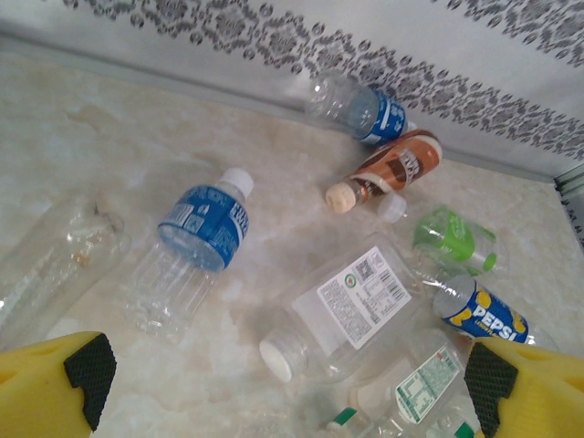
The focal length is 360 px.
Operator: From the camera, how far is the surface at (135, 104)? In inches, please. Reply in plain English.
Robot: Maybe 14.6 inches.
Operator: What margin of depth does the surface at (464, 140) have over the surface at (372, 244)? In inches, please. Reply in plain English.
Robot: 8.9 inches farther.
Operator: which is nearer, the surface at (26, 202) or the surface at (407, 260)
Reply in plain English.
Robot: Looks like the surface at (26, 202).
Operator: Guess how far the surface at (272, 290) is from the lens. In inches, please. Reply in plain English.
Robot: Its depth is about 13.5 inches.
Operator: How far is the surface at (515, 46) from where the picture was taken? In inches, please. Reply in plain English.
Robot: It's 16.6 inches away.
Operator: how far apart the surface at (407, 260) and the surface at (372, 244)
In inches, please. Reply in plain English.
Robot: It's about 3.2 inches.
